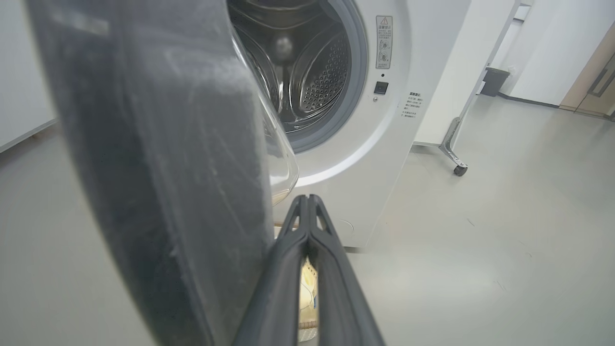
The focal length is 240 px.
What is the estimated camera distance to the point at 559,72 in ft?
8.781

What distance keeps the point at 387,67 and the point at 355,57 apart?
2.39 inches

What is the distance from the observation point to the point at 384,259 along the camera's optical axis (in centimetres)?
69.0

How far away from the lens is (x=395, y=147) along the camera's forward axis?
0.482 meters

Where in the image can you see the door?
(159,143)

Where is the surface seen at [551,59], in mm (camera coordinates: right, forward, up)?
(2879, 2616, 1261)

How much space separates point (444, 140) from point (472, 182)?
264 mm

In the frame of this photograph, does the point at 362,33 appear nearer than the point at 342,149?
Yes

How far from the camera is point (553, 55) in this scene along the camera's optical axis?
259.9 cm

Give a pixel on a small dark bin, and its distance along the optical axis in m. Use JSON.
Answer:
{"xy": [493, 79], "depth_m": 2.895}

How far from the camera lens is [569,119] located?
2.440 meters

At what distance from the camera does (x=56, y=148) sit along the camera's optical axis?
91.4 centimetres

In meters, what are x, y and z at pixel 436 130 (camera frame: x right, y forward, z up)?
(0.670, 1.214, 0.186)

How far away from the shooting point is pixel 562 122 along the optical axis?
7.426 feet

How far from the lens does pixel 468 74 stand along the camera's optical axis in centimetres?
105.8

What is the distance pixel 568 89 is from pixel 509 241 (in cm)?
341.7

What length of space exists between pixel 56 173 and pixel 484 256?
148.1cm

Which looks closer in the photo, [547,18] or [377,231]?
[377,231]

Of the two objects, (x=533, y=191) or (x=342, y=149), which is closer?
(x=342, y=149)
